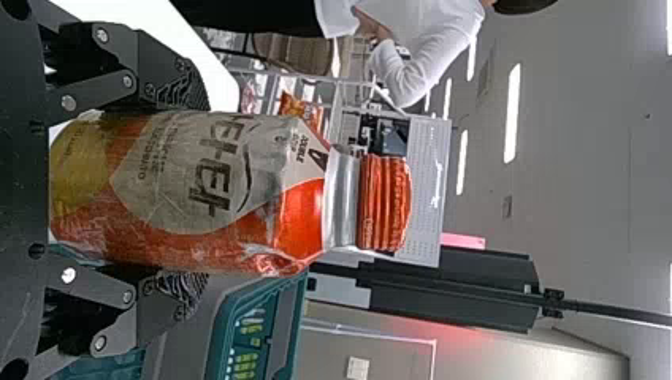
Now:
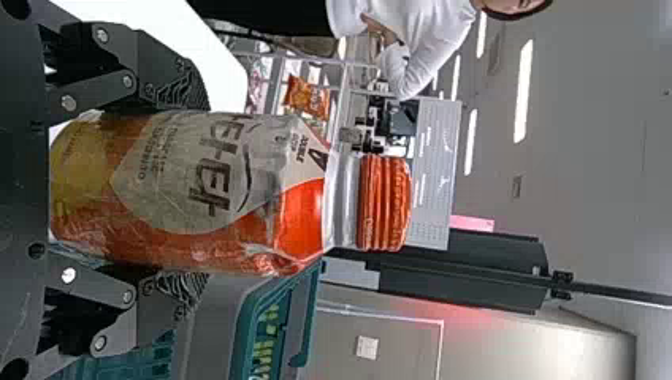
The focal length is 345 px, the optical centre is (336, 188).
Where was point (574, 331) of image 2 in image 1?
[567, 352]
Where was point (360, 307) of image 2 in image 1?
[351, 327]
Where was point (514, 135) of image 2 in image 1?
[504, 154]
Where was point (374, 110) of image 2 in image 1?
[367, 130]
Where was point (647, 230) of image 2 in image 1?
[635, 249]
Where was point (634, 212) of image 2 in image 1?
[623, 232]
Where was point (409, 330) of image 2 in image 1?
[401, 350]
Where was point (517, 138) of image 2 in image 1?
[507, 158]
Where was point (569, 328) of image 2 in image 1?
[562, 348]
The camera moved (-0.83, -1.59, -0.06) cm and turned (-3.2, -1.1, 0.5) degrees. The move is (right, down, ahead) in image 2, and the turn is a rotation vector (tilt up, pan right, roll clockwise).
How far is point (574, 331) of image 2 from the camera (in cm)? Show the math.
In image 1: (567, 352)
Lens distortion: small
Corrected for the turn = (567, 352) rotated by (3.2, 1.1, -0.5) degrees = (572, 329)
Parallax in x = 572 - 574 = -2 px, too small to triangulate
Depth ≈ 204.1 cm
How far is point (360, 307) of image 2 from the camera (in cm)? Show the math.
In image 1: (351, 327)
Lens distortion: small
Corrected for the turn = (351, 327) rotated by (3.2, 1.1, -0.5) degrees = (358, 305)
Parallax in x = 358 - 360 = -2 px, too small to triangulate
Depth ≈ 220.5 cm
